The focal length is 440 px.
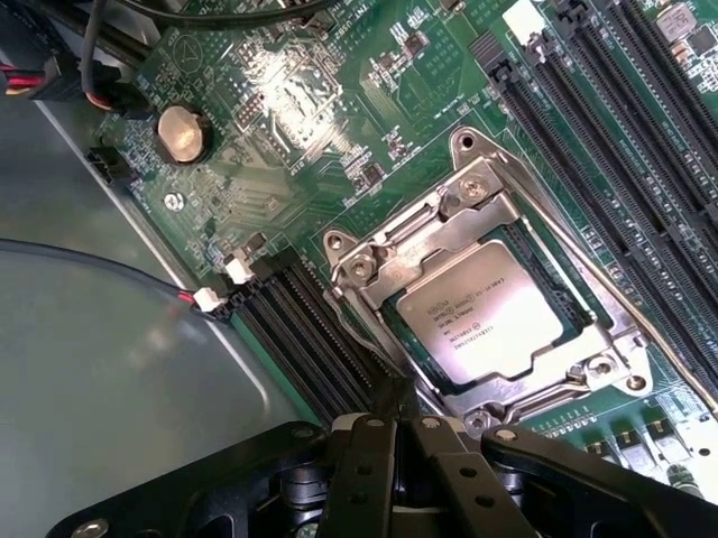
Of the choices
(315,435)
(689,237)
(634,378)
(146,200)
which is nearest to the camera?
(315,435)

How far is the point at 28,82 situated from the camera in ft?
0.45

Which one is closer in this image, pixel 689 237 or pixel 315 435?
pixel 315 435

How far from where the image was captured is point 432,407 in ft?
0.54

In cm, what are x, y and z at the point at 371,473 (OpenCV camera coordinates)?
(0.3, 3.8, 8.4)

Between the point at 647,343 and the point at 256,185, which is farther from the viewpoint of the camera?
the point at 256,185

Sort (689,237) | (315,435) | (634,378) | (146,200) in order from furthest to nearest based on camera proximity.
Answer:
1. (146,200)
2. (634,378)
3. (689,237)
4. (315,435)

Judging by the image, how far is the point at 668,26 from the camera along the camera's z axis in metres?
0.11

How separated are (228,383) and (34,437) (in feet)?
0.23

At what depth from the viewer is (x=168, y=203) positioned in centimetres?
17.8

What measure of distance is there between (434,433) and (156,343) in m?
0.11

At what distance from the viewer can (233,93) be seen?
0.514 feet

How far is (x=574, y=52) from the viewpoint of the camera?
115 millimetres

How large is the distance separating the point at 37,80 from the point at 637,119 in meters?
0.18

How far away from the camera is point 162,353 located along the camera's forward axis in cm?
16.0

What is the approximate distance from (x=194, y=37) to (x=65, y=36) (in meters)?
0.08

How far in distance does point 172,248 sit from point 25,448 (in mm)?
93

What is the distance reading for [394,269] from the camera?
0.15 metres

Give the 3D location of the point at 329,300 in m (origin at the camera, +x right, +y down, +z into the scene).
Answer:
(-0.011, 0.010, 0.169)

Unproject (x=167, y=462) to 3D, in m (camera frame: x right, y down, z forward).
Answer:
(-0.061, 0.061, 0.141)

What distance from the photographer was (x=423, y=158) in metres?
0.14

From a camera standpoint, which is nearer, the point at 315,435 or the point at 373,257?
the point at 315,435

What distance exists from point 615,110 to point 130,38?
0.18 metres
